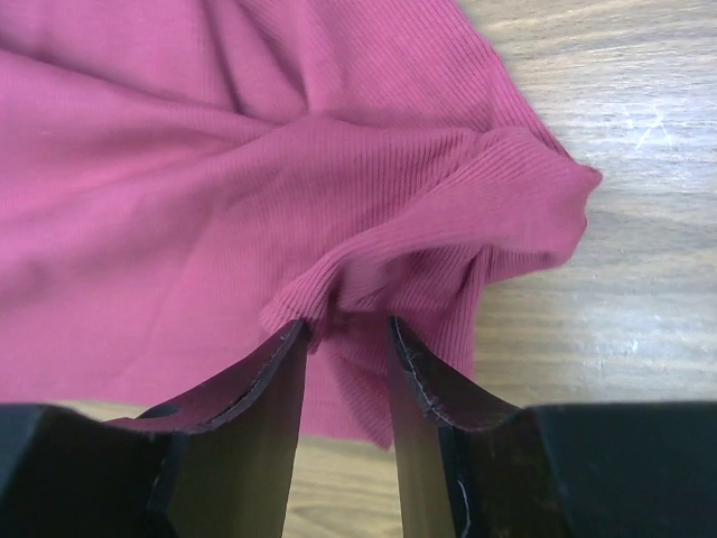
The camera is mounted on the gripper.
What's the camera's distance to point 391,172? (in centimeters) 14.1 cm.
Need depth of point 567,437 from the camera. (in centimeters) 3.2 cm.
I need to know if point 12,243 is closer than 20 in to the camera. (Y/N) Y.
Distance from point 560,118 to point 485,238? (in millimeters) 45 mm.
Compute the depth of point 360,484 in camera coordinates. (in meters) 0.189 m.
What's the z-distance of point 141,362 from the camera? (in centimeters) 19.9 cm.
